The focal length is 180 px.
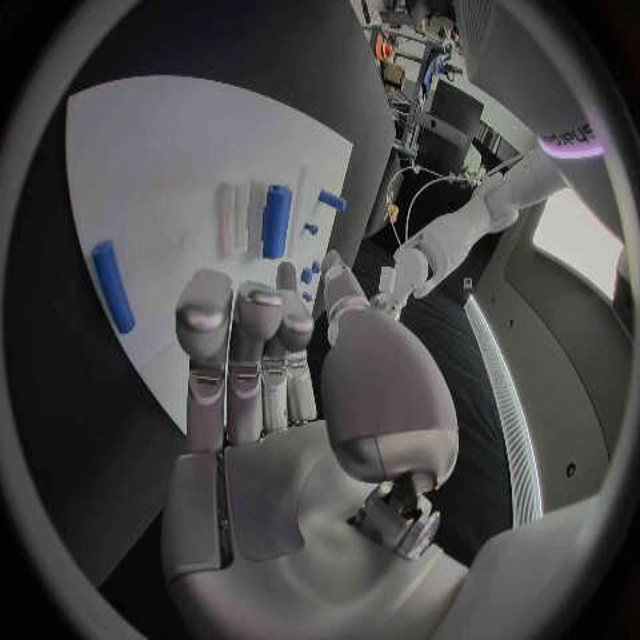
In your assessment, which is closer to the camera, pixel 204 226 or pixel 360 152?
pixel 204 226

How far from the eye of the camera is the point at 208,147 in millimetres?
95

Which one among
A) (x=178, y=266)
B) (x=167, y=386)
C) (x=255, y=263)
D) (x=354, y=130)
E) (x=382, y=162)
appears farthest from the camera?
(x=382, y=162)

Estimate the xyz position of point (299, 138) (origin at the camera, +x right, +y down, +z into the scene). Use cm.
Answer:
(-1.8, -16.9, 16.8)

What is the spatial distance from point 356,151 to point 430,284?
11.06 inches

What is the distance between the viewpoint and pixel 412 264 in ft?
1.06

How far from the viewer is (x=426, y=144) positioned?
0.81m

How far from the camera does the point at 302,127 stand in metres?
0.16

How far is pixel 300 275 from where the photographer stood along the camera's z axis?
0.33m

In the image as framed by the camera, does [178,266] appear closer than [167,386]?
Yes

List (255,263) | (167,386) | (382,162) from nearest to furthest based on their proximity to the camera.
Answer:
(167,386) → (255,263) → (382,162)

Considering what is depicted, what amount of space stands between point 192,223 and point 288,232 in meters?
0.14

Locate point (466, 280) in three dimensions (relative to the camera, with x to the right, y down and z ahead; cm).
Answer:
(247.7, -51.3, 231.2)

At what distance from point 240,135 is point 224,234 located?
7.3 cm

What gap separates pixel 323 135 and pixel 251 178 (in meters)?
0.13

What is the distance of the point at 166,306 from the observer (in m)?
0.12

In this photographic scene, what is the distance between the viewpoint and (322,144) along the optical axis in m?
0.21

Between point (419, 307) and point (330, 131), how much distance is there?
2.04 m

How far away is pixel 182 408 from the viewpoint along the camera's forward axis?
18.0 cm

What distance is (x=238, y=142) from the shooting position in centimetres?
11.3

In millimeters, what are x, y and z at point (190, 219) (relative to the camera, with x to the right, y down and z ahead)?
(-98, -63, 112)

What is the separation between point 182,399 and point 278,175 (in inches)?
9.44
